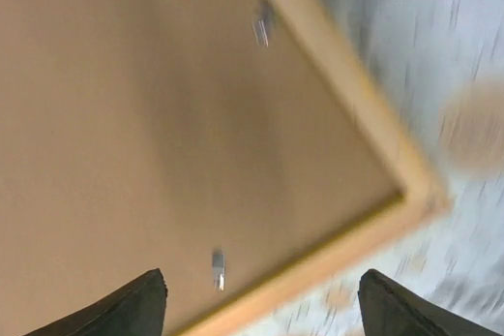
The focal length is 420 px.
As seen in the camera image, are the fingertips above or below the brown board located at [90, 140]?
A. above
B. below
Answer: B
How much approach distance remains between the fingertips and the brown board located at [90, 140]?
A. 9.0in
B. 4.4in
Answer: B
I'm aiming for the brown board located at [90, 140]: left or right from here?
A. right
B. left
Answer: B
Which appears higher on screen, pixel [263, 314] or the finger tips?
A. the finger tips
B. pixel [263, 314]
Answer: A
